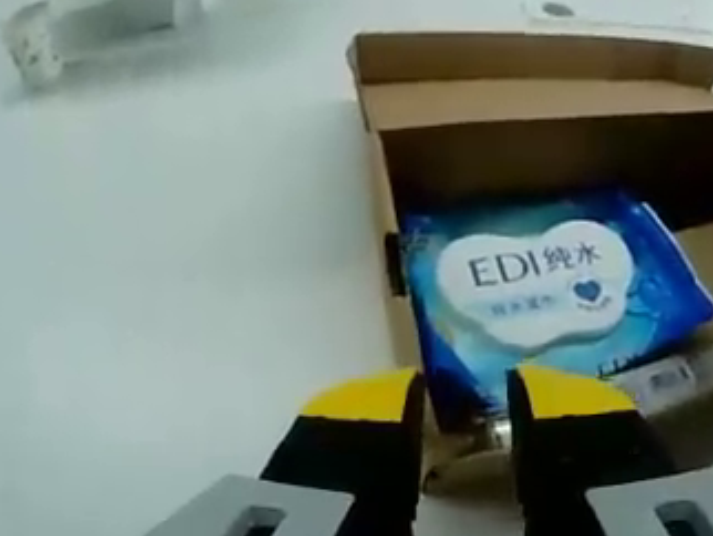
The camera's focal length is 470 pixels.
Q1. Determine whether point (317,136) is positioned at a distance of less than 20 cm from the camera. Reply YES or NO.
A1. NO.

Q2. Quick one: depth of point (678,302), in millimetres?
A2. Around 214 mm.

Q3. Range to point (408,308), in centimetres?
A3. Around 16.5 cm.

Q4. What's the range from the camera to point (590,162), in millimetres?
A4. Around 239 mm.

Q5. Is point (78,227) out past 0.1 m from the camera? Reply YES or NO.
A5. YES.

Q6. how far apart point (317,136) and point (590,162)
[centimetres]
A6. Around 20.2 cm.

